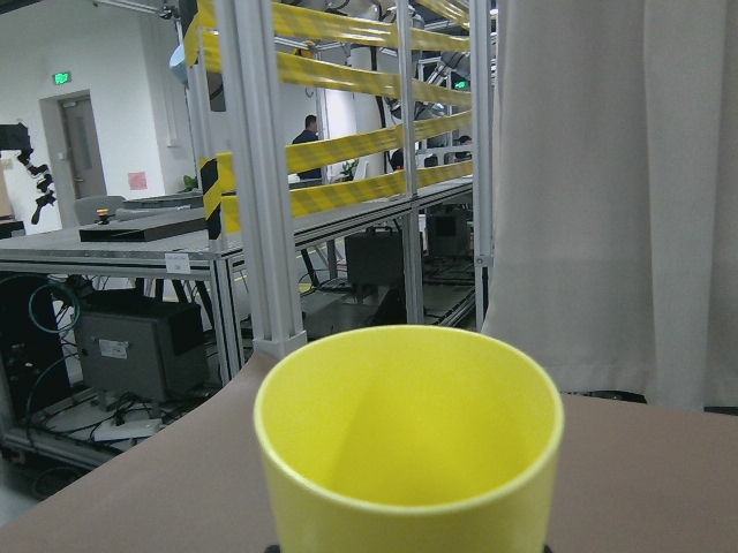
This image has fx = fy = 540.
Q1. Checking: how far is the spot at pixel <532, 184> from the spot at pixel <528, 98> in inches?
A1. 5.6

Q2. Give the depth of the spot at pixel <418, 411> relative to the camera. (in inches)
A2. 6.3

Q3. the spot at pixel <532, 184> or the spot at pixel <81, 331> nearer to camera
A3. spot at pixel <532, 184>

